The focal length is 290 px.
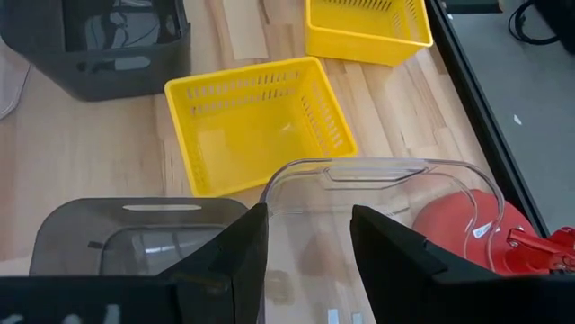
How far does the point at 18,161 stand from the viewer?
0.26m

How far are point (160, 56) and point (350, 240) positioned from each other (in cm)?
25.3

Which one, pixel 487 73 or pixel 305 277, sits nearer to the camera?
pixel 305 277

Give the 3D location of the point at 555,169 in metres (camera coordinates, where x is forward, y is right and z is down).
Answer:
(1.524, 1.425, 0.030)

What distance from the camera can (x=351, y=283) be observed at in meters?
0.29

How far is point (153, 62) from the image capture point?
259 mm

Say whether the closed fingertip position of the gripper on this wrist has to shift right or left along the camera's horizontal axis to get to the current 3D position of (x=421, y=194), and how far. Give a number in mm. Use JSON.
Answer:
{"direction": "right", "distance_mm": 146}

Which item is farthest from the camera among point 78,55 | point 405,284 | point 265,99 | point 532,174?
point 532,174

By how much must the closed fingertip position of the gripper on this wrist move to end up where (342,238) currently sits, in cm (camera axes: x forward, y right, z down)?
(19.2, 4.9, 5.8)

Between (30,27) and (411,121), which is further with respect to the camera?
(411,121)

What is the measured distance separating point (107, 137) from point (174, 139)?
64mm

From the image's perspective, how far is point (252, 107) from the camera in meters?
0.33

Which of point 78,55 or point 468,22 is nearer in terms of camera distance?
point 78,55

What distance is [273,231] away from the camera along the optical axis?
0.29 metres

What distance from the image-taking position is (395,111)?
370 millimetres

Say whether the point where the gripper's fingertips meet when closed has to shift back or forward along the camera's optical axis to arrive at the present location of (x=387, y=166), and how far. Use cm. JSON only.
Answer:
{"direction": "forward", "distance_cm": 9.8}

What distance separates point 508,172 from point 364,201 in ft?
0.64

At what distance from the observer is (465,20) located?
1.77 m

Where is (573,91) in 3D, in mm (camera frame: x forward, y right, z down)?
(1737, 1727, -435)

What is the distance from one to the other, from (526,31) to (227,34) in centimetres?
223.3

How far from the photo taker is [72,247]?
0.21 metres

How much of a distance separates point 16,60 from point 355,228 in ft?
1.23

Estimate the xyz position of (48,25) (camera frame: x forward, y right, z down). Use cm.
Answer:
(31.1, -25.4, -14.9)

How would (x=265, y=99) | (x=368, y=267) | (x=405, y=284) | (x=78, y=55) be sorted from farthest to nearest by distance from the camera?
(x=265, y=99) > (x=78, y=55) > (x=368, y=267) > (x=405, y=284)

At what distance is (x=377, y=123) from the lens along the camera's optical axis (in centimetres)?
35.9

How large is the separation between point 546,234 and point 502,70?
1777 millimetres

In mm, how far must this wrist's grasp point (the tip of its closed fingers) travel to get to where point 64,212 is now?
177
